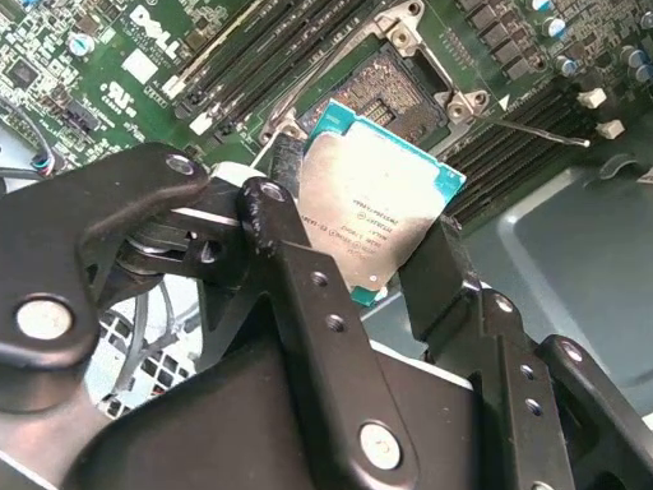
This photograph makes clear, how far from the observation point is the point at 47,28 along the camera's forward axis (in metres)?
0.233

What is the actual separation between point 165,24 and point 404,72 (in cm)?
11.7

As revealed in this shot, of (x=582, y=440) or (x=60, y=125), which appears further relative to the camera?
(x=60, y=125)

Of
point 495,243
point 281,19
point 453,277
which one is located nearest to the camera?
point 453,277

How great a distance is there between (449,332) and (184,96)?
180mm

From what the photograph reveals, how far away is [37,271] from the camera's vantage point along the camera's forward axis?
0.213 feet

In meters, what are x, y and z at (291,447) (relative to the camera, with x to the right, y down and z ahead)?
(-0.004, 0.026, 0.065)

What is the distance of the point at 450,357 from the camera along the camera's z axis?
0.115m

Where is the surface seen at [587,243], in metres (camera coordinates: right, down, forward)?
(0.122, -0.001, 0.236)

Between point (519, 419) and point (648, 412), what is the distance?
10.5 centimetres

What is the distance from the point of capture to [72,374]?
0.060m

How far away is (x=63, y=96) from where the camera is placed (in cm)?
25.0

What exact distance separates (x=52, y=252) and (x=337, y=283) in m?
0.044

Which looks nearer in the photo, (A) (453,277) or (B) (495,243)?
(A) (453,277)

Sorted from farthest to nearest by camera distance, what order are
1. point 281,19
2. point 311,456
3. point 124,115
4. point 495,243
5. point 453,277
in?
point 495,243 → point 124,115 → point 281,19 → point 453,277 → point 311,456

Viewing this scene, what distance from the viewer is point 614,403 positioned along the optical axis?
0.336 ft

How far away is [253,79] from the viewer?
244mm

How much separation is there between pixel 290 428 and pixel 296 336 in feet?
0.042

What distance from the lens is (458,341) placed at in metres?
0.116

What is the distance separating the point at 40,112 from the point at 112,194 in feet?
0.688

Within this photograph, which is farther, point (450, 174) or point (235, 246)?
point (450, 174)

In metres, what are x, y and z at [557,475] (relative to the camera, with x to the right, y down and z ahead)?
(0.034, 0.034, 0.075)

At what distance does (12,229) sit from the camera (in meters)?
0.069
